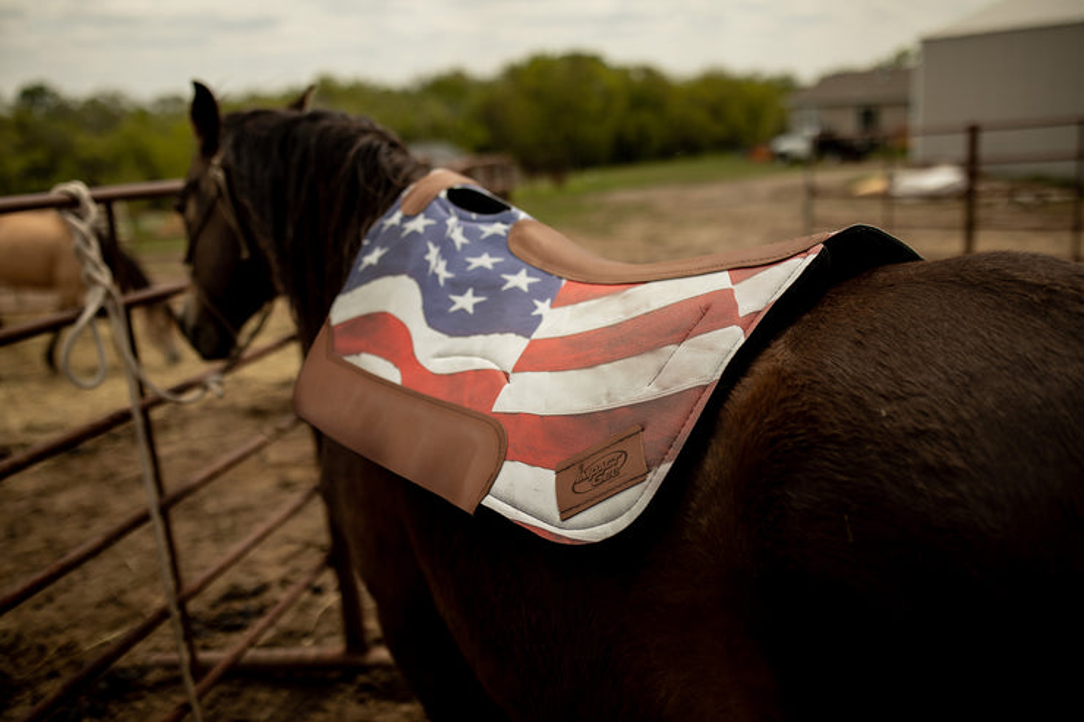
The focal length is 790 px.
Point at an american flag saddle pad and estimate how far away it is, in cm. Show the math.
Position in the image: (536, 356)
Edge pixels: (299, 378), (914, 255)
Size in the image = √((914 − 299)² + (378 − 255)²) = 627 px
Real size ≈ 70.0 cm
Depth = focal length × real size / size in the image = 790 × 70.0 / 627 = 88.2 cm
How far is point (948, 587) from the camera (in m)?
0.640
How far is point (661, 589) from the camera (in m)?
0.754
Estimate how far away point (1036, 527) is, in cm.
63.2
